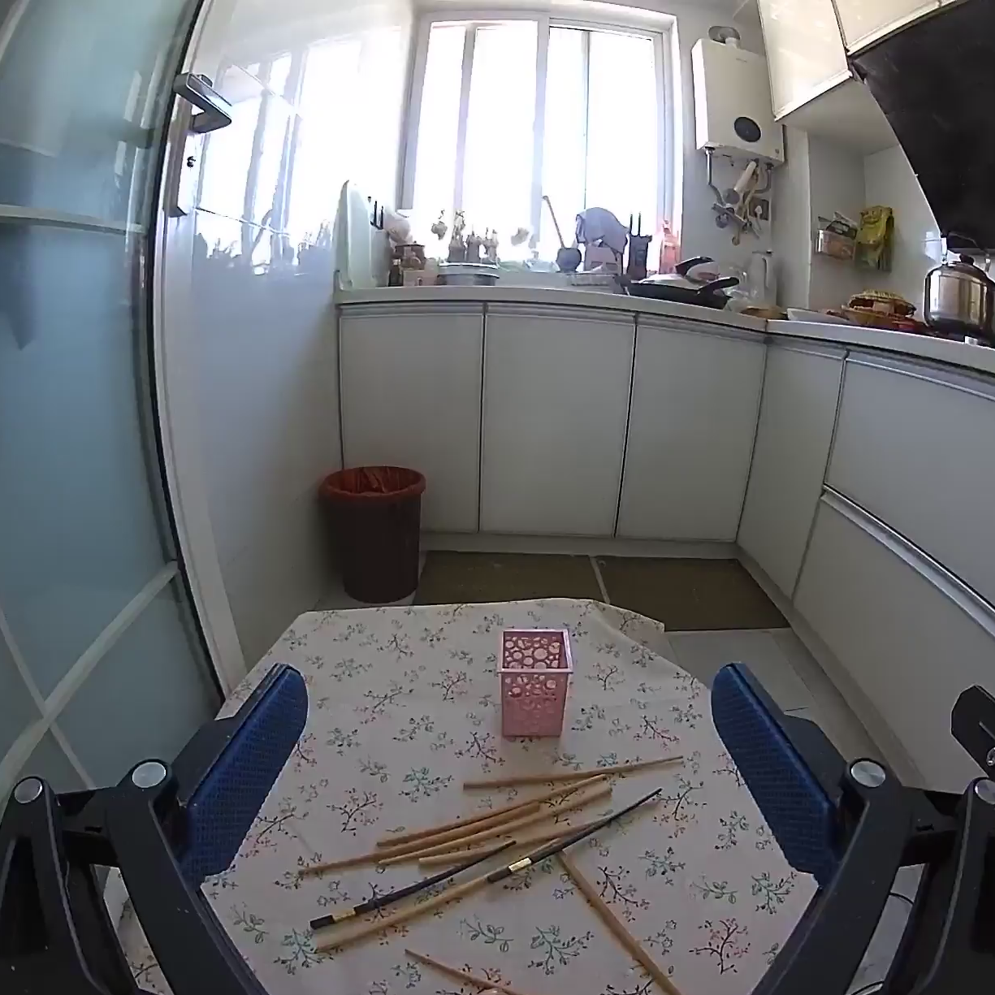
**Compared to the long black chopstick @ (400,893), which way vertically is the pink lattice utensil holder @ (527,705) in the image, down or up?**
up

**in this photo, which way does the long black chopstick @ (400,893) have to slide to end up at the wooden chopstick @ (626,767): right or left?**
right

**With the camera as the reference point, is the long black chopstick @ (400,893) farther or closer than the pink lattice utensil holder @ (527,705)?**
closer

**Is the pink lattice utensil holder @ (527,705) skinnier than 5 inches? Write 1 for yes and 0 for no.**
1

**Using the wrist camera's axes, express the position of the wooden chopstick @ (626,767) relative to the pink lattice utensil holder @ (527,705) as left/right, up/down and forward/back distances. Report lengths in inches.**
4.2 inches right, 2.7 inches down and 1.0 inches back

